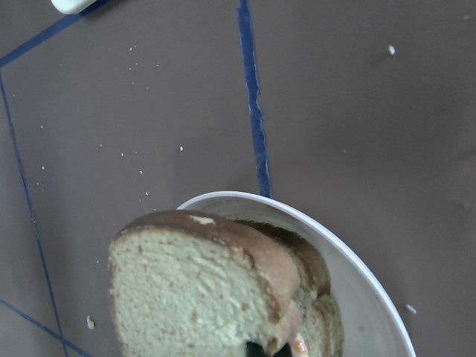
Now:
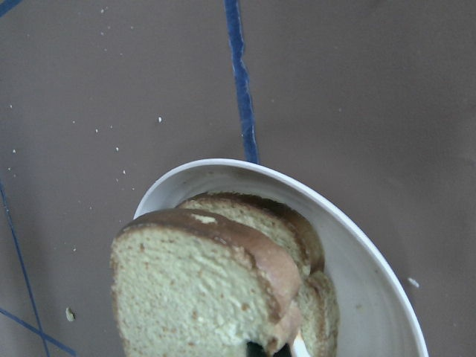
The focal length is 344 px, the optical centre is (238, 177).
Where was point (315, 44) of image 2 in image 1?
[323, 93]
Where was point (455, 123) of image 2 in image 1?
[447, 169]
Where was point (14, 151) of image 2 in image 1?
[43, 168]
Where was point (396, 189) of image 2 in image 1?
[395, 224]
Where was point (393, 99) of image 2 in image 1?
[392, 145]
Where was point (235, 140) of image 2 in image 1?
[250, 172]
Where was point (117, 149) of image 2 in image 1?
[140, 172]
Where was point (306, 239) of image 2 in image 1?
[313, 267]
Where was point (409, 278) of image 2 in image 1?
[407, 305]
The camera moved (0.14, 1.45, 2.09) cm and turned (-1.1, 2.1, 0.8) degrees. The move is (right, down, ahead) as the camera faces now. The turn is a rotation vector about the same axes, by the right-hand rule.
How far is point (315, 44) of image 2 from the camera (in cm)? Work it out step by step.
In image 1: (323, 93)
Lens distortion: small
With the camera's turn undone = (323, 93) rotated by (1.1, -2.1, -0.8) degrees = (309, 86)
Shift in y = 86 - 44 = 42 px
Pixels from centre = 86 - 177 = -91 px
Depth = (focal length × move down - pixels from centre × move ahead) / shift = (344 × 1.45 - (-91) × 2.09) / 42 = (498.8 - (-190.19)) / 42 = 688.99 / 42 = 16.4 cm
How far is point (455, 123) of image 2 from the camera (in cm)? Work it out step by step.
In image 1: (447, 169)
Lens distortion: small
With the camera's turn undone = (447, 169) rotated by (1.1, -2.1, -0.8) degrees = (430, 160)
Shift in y = 160 - 123 = 37 px
Pixels from centre = 160 - 177 = -17 px
Depth = (focal length × move down - pixels from centre × move ahead) / shift = (344 × 1.45 - (-17) × 2.09) / 37 = (498.8 - (-35.53)) / 37 = 534.33 / 37 = 14.4 cm
